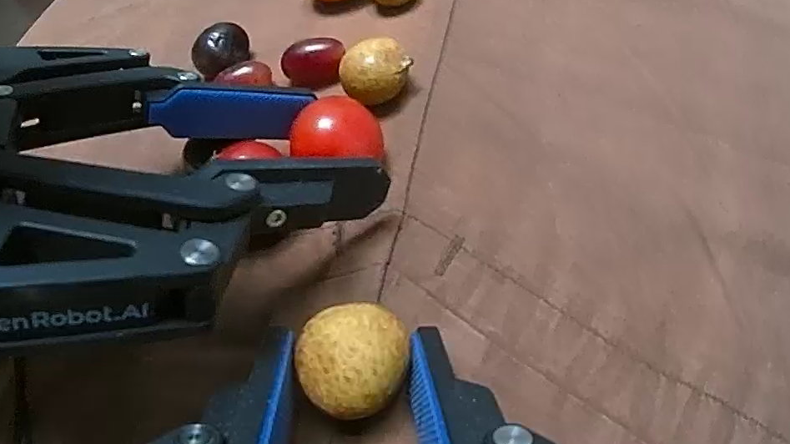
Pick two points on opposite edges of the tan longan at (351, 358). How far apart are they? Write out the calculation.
Actual size ≈ 2.8 cm
Opposite edges: (349, 422), (353, 302)
Size in pixels = √((353 − 349)² + (422 − 302)²) = 120 px
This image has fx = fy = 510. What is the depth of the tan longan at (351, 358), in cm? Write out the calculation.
Depth = focal length × actual size / size in pixels = 510 × 2.8 / 120 = 11.9 cm
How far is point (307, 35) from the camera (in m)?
0.241
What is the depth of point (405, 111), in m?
0.191
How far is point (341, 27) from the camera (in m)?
0.237
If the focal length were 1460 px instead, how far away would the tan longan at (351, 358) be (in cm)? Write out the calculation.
Depth = focal length × actual size / size in pixels = 1460 × 2.8 / 120 = 34.1 cm
